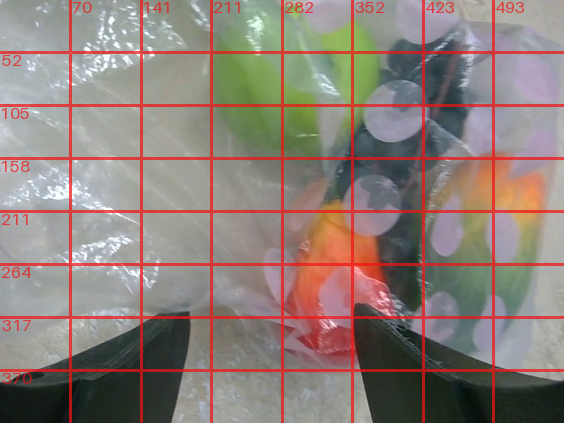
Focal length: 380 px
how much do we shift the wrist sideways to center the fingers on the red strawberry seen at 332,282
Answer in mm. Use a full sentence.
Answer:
Seen from the wrist camera, the red strawberry seen at 332,282 is offset from the fingertips by 26 mm to the right.
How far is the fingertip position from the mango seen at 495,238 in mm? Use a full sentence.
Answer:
The straight-line distance between the gripper tips and the mango seen at 495,238 is 106 mm.
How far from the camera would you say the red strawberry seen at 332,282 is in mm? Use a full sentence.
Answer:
The depth at the red strawberry seen at 332,282 is 159 mm.
